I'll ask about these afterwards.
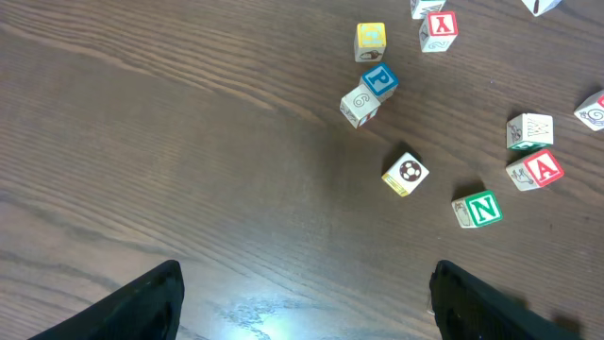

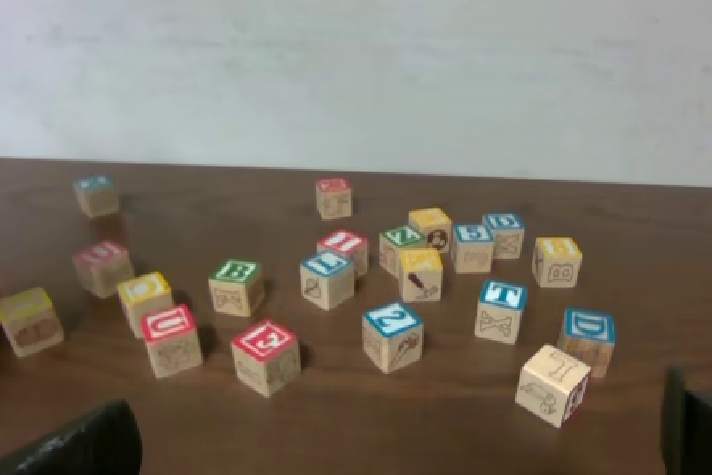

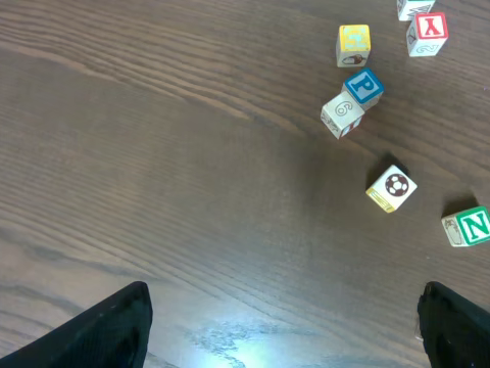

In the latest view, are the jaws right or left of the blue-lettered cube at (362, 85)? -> left
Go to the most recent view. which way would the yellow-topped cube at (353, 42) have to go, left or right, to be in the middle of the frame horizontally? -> left
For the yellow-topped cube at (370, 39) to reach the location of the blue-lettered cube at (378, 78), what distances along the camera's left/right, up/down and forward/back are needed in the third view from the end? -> right by 0.7cm, down by 4.7cm and back by 1.0cm
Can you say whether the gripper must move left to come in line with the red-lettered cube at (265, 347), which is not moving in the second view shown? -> yes
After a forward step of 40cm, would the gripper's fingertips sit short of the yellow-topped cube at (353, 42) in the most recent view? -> no
